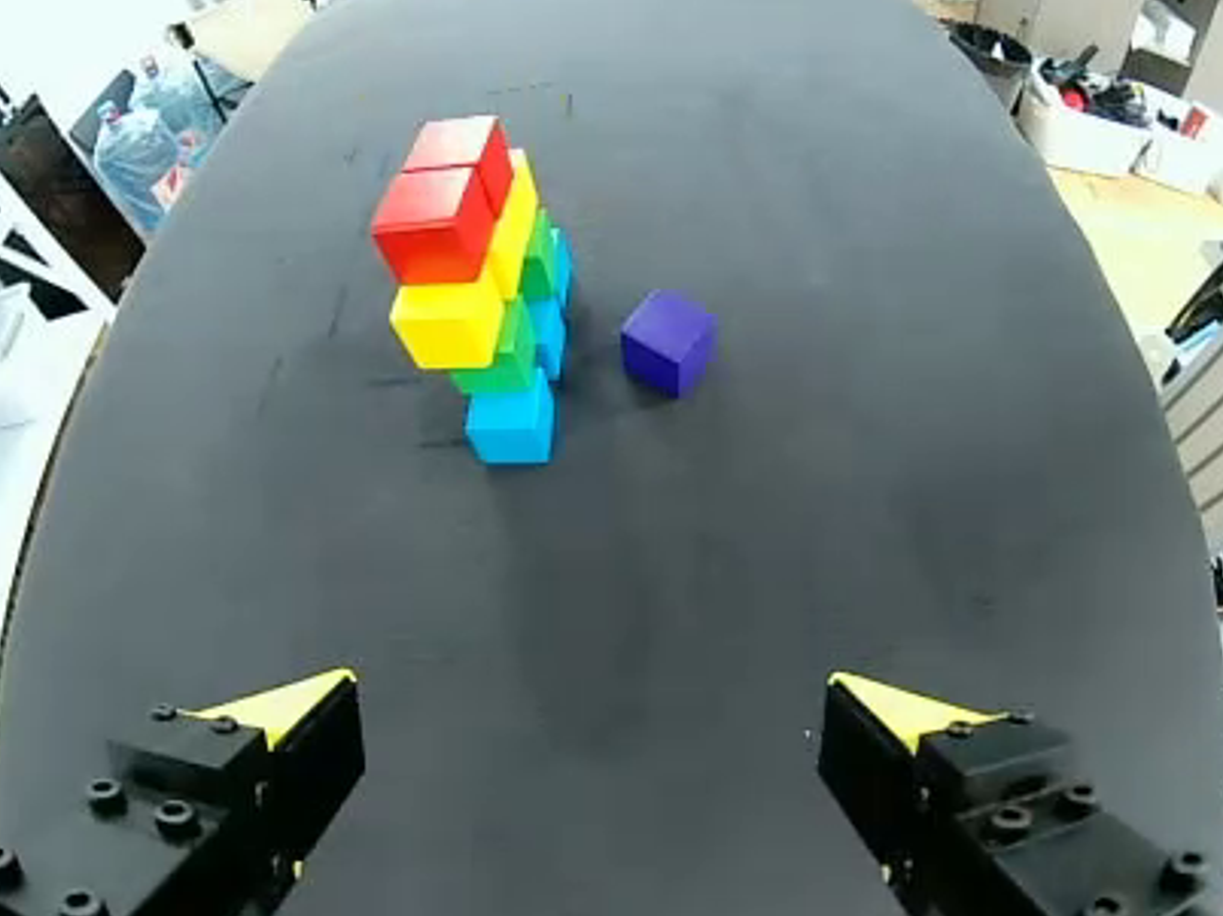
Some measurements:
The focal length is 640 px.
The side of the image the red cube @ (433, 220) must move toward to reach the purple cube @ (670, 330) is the right.
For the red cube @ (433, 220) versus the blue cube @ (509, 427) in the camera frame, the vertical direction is up.
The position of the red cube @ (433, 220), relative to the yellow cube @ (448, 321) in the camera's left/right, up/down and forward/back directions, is 3 mm left, 30 mm up and 17 mm back.
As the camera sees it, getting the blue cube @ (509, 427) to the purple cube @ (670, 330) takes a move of 67 mm right, 42 mm up and 12 mm forward.
